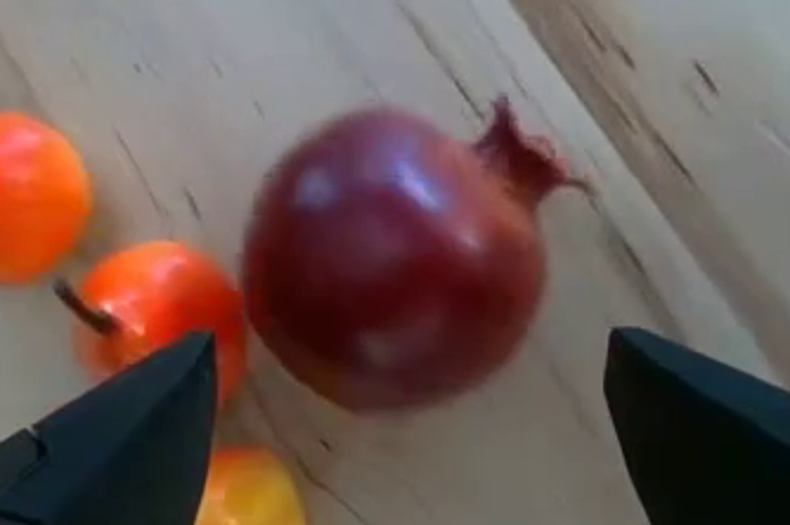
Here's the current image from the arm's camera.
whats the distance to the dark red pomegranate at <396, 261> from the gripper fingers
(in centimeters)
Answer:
The distance from the fingertips to the dark red pomegranate at <396, 261> is 1.4 centimeters.
